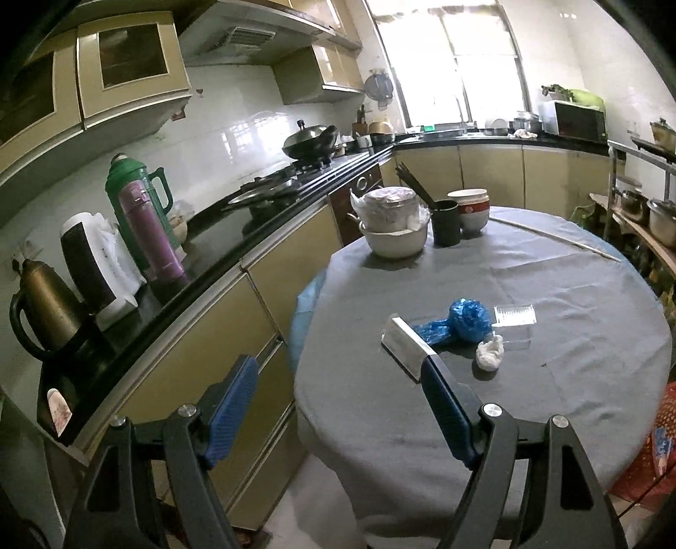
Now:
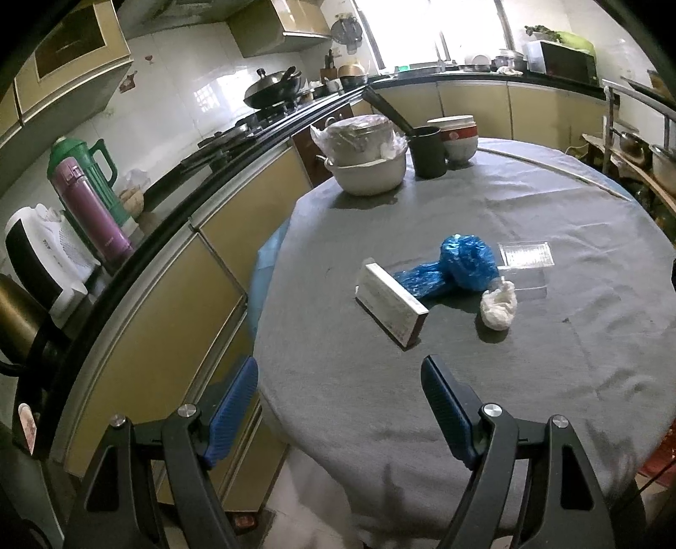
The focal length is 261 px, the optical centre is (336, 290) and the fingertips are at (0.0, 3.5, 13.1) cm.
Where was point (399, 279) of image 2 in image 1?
[416, 331]
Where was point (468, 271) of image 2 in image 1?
[468, 327]
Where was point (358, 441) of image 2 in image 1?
[378, 446]
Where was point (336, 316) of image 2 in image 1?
[365, 356]
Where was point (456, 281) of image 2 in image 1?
[459, 334]
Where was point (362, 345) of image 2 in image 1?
[385, 378]
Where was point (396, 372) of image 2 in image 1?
[410, 399]
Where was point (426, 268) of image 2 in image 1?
[438, 323]
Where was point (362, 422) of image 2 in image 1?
[382, 433]
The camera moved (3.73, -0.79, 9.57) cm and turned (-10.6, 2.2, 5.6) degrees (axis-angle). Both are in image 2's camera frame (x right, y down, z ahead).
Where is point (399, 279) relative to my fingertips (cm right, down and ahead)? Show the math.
Match in image 1: (416, 331)
Lens distortion: small
With the camera's turn undone = (416, 331) rotated by (10.6, -2.2, -5.6) degrees = (406, 275)
Parallax in x = 406 − 399 = 7 px, too small to triangulate
Estimated depth ≈ 29.8 cm
Right of the camera = (x − centre x) × depth / focal length = (399 − 336) × 29.8 / 261 = 7.2 cm
Down from the camera = (y − centre y) × depth / focal length = (279 − 290) × 29.8 / 261 = -1.3 cm
Offset = (right, down, depth) − fingertips = (7.2, -1.3, 29.8) − (0.0, 3.5, 13.1) = (7.2, -4.8, 16.7) cm
Between the fingers? no
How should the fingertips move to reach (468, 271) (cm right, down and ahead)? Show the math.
Match in image 1: (468, 327)
Lens distortion: too large to triangulate
Estimated depth ≈ 25.5 cm
Right of the camera ≈ 14.3 cm
Down from the camera ≈ -2.0 cm
Offset = (right, down, depth) − fingertips = (14.3, -2.0, 25.5) − (0.0, 3.5, 13.1) = (14.3, -5.5, 12.4) cm
Between the fingers? no
